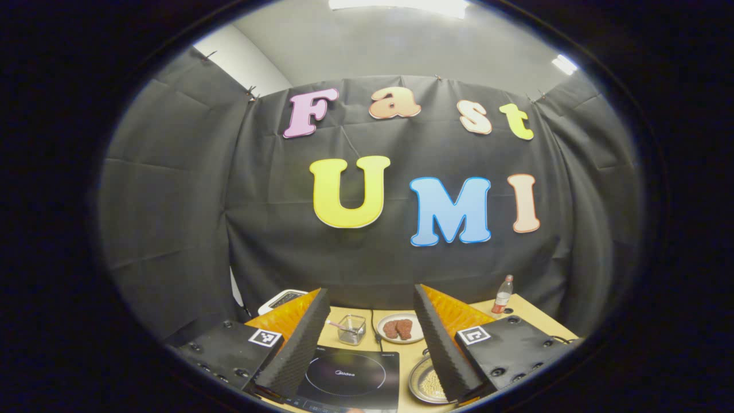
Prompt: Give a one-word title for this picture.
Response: Workstation

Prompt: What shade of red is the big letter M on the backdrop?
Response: It's blue, not red.

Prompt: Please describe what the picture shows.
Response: A two-jawed gripper with orange and black fingers faces a table holding a black cooktop, dishes and a bottle, with colorful letters on a black cloth backdrop behind it.

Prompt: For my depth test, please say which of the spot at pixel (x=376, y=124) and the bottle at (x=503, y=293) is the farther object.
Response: spot at pixel (x=376, y=124)

